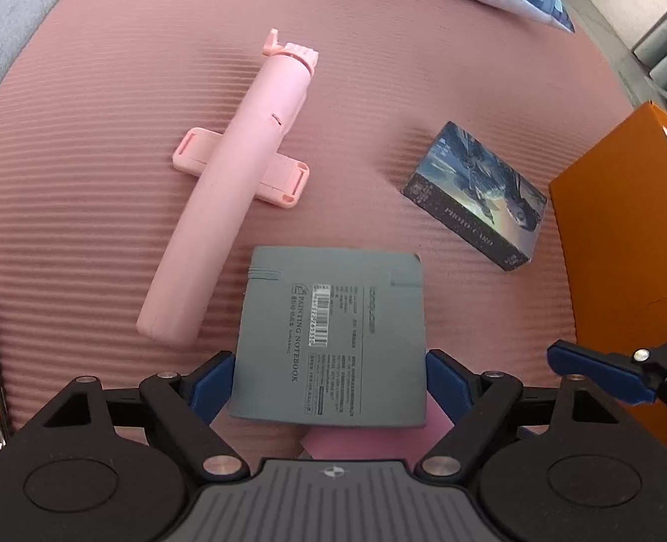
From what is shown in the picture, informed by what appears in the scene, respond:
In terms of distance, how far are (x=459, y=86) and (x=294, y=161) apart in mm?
173

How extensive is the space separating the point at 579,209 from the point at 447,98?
131 millimetres

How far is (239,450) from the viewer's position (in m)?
0.156

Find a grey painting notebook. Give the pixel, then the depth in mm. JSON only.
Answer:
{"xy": [331, 334], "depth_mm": 139}

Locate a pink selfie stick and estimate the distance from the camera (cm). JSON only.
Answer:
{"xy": [236, 185], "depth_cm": 15.8}

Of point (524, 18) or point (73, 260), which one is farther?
point (524, 18)

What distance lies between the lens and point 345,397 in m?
0.131

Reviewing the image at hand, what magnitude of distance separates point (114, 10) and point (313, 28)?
181 millimetres

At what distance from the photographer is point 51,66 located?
0.194m

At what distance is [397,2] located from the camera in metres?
0.297

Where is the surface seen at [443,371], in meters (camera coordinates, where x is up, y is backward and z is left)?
(-0.034, -0.121, -0.038)

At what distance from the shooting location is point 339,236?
0.660 feet

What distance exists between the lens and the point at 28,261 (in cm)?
15.5

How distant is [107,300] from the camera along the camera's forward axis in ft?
0.531

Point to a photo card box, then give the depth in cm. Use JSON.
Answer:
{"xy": [476, 195], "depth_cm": 20.3}

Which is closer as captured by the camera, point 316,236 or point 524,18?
point 316,236

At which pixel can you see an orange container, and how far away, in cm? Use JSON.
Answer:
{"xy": [631, 255], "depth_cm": 17.6}

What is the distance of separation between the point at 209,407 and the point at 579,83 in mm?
501

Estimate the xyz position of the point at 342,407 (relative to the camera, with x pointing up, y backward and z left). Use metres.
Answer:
(-0.050, -0.130, -0.003)

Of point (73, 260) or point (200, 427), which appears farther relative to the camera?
point (73, 260)

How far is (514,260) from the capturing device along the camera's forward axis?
20.6 cm
